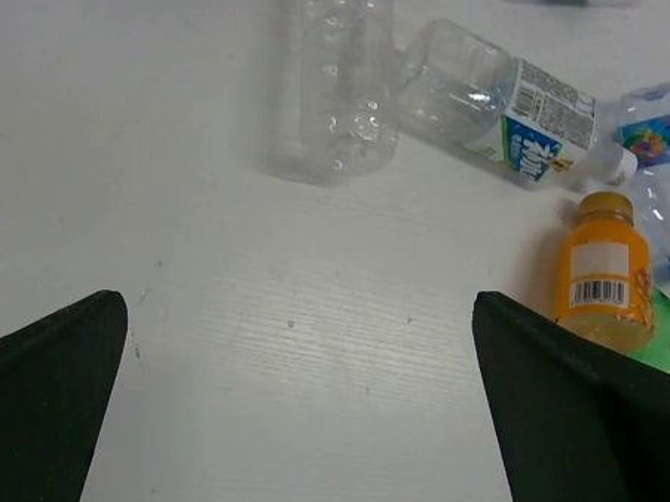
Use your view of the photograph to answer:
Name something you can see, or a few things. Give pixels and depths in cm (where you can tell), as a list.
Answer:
- orange bottle (602, 274): 39.9 cm
- clear bottle (335, 54)

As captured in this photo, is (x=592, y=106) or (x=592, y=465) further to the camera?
(x=592, y=106)

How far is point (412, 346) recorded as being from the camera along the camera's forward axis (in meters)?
0.403

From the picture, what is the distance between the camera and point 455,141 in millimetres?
445

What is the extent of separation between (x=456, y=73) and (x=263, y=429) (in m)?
0.269

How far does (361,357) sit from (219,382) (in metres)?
0.095

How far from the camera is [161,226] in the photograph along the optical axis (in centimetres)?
36.1

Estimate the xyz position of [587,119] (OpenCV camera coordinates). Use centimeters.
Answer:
(17.8, -9.3, 41.1)

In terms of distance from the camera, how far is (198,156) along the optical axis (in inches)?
14.85

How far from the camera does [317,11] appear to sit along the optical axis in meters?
0.416

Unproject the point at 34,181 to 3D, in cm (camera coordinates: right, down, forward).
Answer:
(-18.0, -4.1, 34.1)

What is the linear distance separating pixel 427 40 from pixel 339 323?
20.5cm

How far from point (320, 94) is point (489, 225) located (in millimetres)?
166

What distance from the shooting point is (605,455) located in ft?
0.272

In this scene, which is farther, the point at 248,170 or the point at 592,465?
the point at 248,170

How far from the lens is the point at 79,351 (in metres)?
0.123

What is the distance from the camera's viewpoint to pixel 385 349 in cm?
39.5
